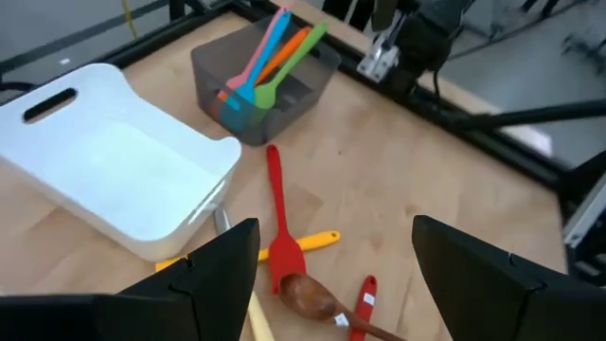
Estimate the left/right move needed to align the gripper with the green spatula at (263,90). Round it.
Left: 3 in
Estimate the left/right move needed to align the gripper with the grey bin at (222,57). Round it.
Left: 5 in
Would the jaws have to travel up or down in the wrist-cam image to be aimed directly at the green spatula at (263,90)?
Up
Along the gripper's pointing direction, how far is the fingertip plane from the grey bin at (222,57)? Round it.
~15 in
